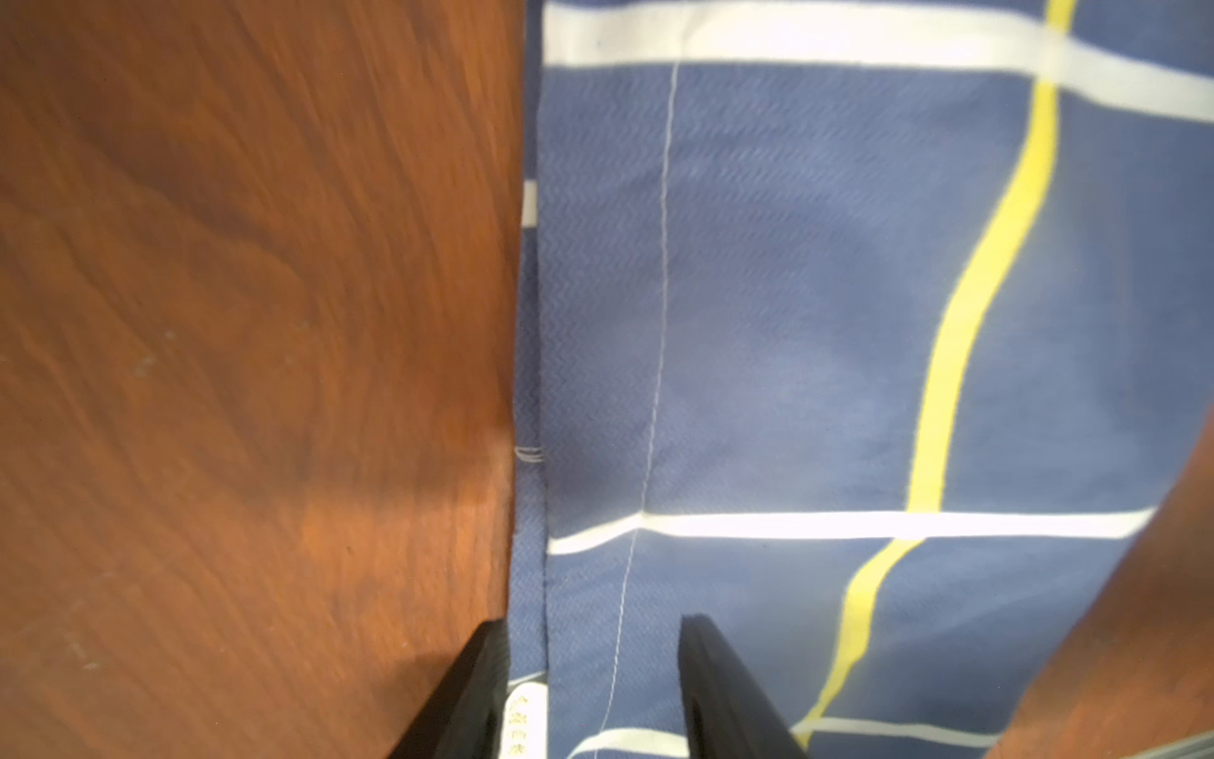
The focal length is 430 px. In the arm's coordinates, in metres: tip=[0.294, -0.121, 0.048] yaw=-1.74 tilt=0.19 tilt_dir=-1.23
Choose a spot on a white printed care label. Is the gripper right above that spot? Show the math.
White printed care label: pixel (525, 720)
Going straight down, the gripper lands at: (583, 518)
Offset right in the image ≈ -0.023 m
Offset up in the image ≈ -0.084 m
Image right, in the arm's axes = (cos(yaw), sin(yaw)) = (cos(-1.74), sin(-1.74)) = (-0.168, -0.986)
Image up, in the arm's axes = (-sin(yaw), cos(yaw)) = (0.986, -0.168)
Move = offset right × image right + offset up × image up = -0.023 × (-0.168, -0.986) + (-0.084) × (0.986, -0.168) = (-0.079, 0.037) m
Goal = tip + move = (0.294, -0.121) + (-0.079, 0.037) = (0.215, -0.084) m
Length of the move = √((-0.079)² + 0.037²) = 0.087 m
Lined up (within 0.02 m)? 0.087 ≥ 0.02, so no
